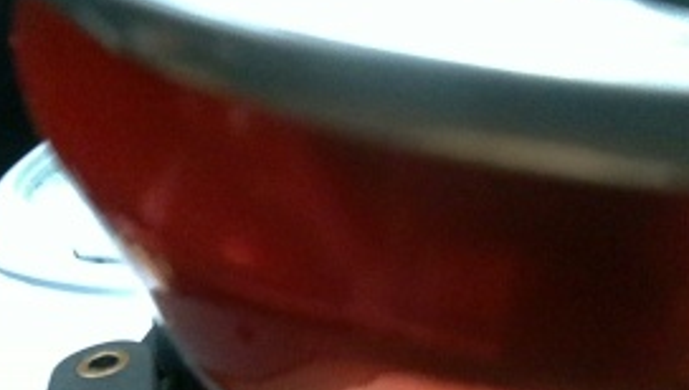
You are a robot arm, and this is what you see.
- Report the depth value at the point at x=56, y=224. Reply in plain English.
- It's roughly 25.3 centimeters from the lens.
- Tell me the distance from the viewpoint to the point at x=49, y=198. Reply in plain English.
- About 27.4 centimeters from the camera.
- Measure the point at x=59, y=219 to the point at x=56, y=224, straight line. Reply in plain English.
- It's about 0.4 centimeters.
- distance camera the point at x=87, y=297
Reply in plain English.
- That's 22.0 centimeters.
- camera to the point at x=36, y=168 distance pls
Reply in plain English.
- Close to 29.9 centimeters.
